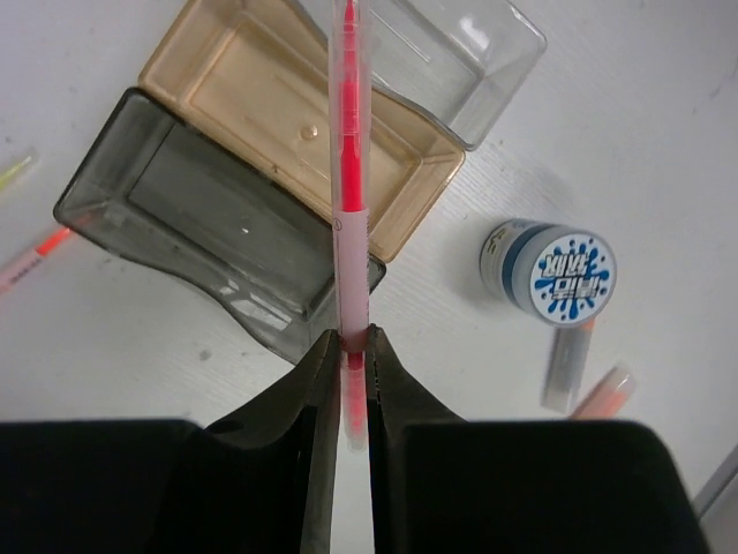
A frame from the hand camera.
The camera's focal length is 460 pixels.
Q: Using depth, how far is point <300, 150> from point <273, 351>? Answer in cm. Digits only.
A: 14.0
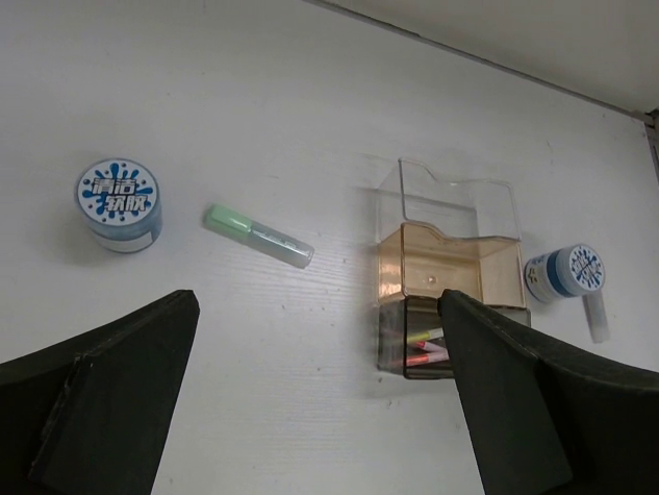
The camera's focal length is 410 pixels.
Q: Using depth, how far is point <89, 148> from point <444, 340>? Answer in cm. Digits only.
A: 42.7
